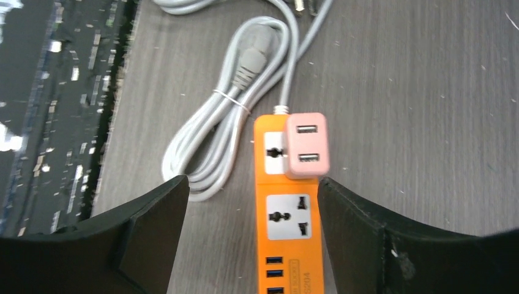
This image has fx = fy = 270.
[request] Is it a move to the right to line the TCP up with the strip at column 287, row 239? Reply YES or NO.
[reply] YES.
[request] In which direction and by how much should the end effector translate sideways to align with the pink plug at column 308, row 146?
[reply] Right 1.4 inches.
